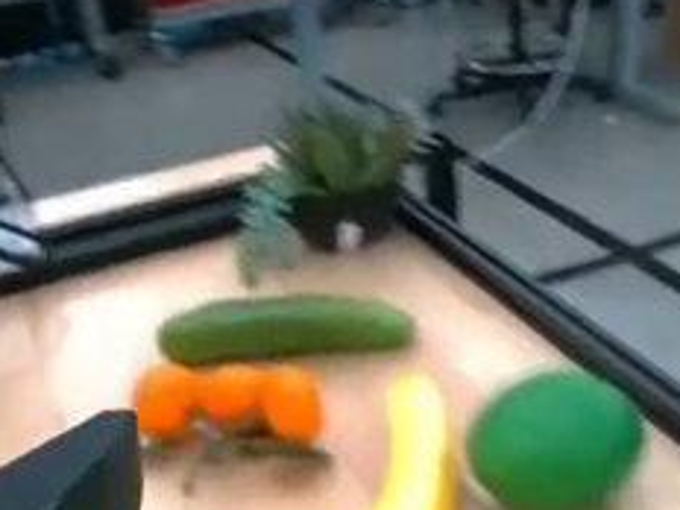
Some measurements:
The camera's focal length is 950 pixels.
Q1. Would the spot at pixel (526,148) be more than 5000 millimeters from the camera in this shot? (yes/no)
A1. No

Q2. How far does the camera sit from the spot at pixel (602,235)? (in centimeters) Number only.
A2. 252.5

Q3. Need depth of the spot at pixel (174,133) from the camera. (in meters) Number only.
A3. 3.547

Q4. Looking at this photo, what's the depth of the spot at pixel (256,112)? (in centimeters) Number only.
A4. 366.3

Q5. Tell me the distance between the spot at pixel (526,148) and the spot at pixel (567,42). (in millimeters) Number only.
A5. 608

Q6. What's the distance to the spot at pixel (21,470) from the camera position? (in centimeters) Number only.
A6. 8.6

